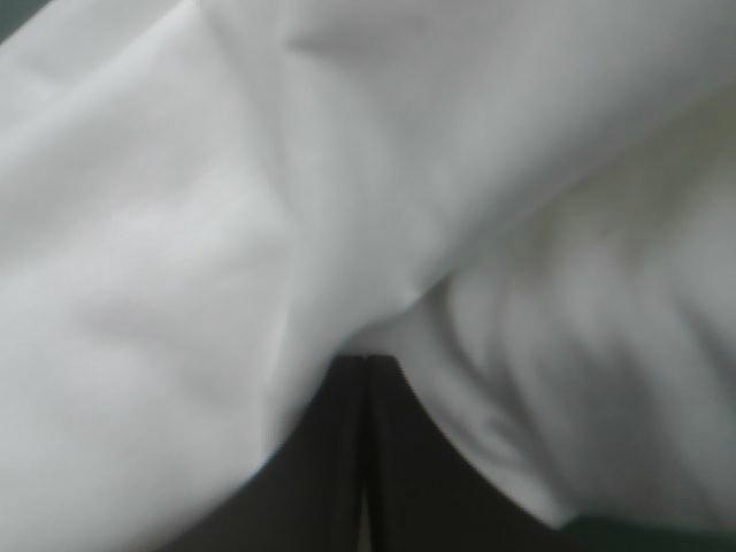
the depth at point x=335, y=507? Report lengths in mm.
Roughly 67 millimeters.
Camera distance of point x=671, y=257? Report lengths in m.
I'd estimate 0.130 meters.
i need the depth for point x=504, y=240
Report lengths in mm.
137 millimeters, roughly.
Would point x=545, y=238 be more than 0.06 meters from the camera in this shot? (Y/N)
Y.
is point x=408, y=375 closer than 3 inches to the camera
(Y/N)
N.
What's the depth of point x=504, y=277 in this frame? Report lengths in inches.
Point x=504, y=277 sits about 5.2 inches away.
